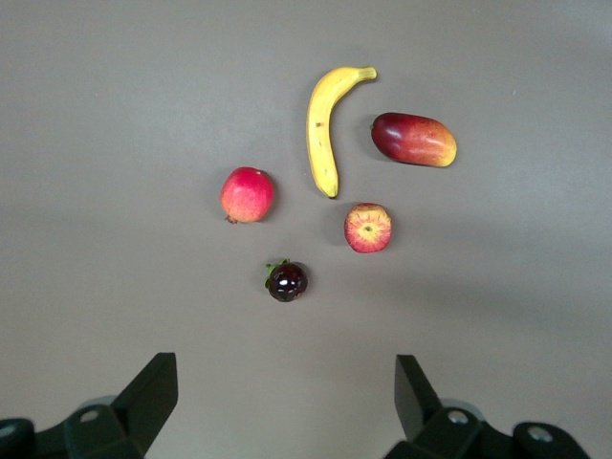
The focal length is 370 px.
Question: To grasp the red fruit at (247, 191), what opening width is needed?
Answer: 7.4 cm.

